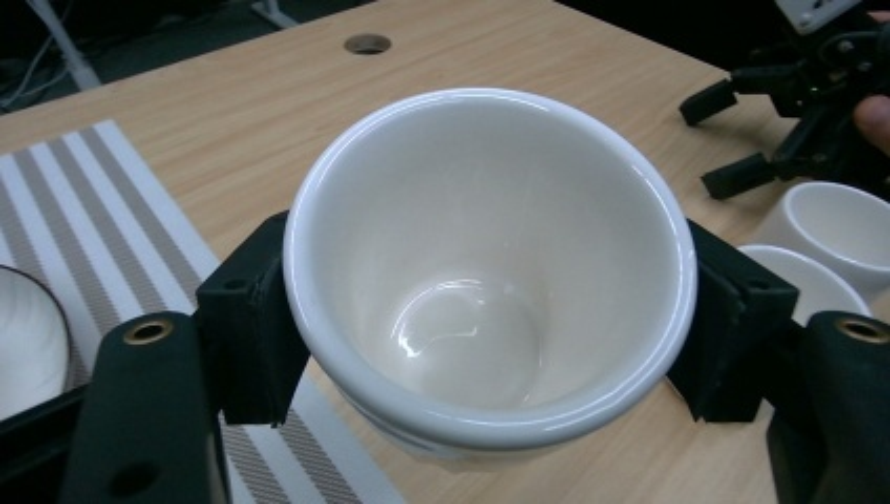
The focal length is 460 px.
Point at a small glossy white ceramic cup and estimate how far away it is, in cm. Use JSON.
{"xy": [490, 253], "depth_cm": 12.0}
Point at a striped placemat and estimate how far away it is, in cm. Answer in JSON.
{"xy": [99, 236], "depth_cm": 29.4}
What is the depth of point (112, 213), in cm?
30.7
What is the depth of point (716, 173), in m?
0.315
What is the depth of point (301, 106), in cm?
39.7
